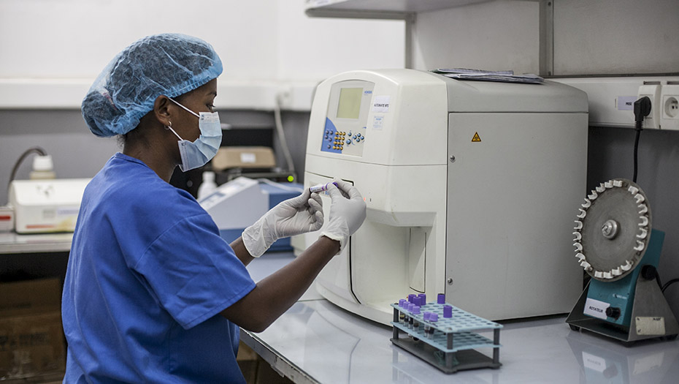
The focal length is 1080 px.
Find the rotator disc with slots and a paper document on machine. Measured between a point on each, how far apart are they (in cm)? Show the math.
Rotator disc with slots: pixel (612, 230), depth ≈ 208.9 cm
Paper document on machine: pixel (488, 75), depth ≈ 219.9 cm
Difference across the image ≈ 38.3 cm
Depth difference = 219.9 − 208.9 = 11.0 cm
Total distance = √(difference across the image² + depth difference²) = √(38.3² + 11.0²) = 39.8 cm
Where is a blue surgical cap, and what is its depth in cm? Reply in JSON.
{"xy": [146, 80], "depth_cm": 193.5}
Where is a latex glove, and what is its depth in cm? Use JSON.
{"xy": [284, 222], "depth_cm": 224.8}
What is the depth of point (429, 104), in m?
2.09
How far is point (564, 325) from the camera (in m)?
2.21
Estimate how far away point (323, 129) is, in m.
2.35
